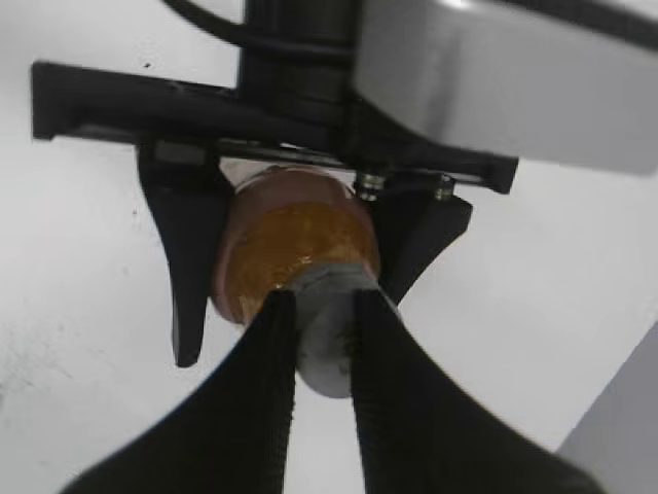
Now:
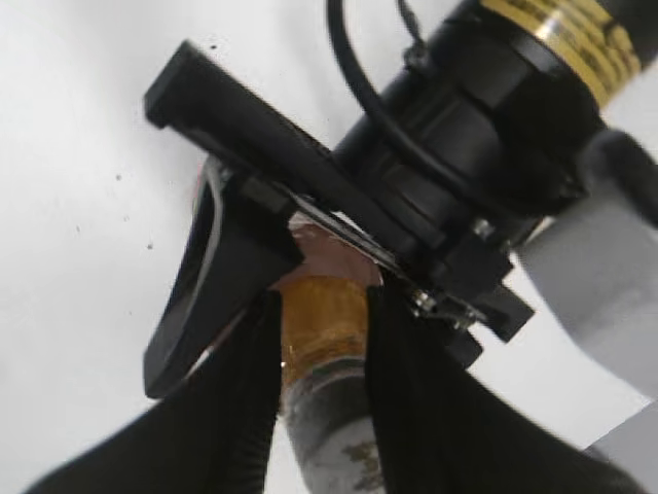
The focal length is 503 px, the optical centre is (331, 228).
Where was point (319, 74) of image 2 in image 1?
hidden
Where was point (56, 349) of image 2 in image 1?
[138, 374]
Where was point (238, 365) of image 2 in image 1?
on the gripper
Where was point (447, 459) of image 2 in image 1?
on the gripper
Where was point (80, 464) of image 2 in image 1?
on the gripper
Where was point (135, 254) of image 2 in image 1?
hidden
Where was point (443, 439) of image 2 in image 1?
on the gripper
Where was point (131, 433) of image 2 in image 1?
on the gripper
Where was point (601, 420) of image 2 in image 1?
out of view
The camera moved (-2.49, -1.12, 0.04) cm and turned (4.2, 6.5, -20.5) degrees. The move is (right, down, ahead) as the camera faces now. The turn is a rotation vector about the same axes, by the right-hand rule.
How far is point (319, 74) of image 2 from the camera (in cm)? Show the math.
Same point in image 1: hidden, so can't triangulate
Depth by eye ≈ 30.4 cm
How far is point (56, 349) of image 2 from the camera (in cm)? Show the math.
Same point in image 1: (138, 374)
Lens distortion: small
With the camera's turn undone = (138, 374) rotated by (-4.2, -6.5, 20.5) degrees = (16, 330)
Disparity in x = 16 - 56 = -40 px
Pixels from centre = 16 - 331 = -315 px
Depth = (focal length · move right - pixels from centre · move ahead) / disparity = (503 · (-2.49) - (-315) · 0.04) / (-40) = (-1252.47 - (-12.6)) / (-40) = -1239.87 / (-40) = 31.0 cm
